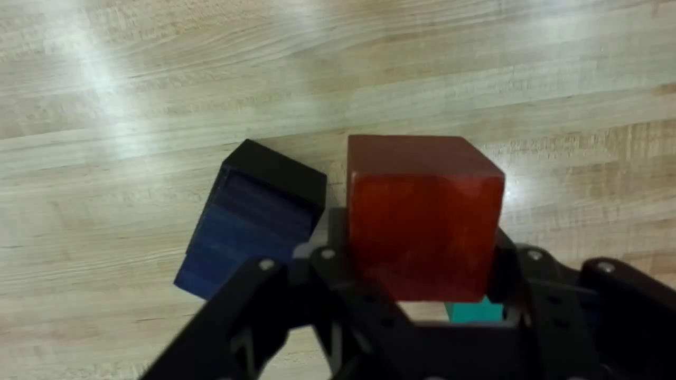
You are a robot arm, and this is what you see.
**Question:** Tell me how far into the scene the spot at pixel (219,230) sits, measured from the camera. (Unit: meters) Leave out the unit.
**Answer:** 0.181

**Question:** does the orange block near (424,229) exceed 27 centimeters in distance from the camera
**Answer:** no

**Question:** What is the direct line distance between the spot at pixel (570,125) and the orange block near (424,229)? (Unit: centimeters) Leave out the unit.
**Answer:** 21.4

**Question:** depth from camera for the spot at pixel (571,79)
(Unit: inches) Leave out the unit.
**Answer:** 10.6

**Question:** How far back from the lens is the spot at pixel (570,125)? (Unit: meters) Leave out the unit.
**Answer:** 0.280

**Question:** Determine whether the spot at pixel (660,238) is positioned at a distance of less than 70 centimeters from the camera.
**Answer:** yes

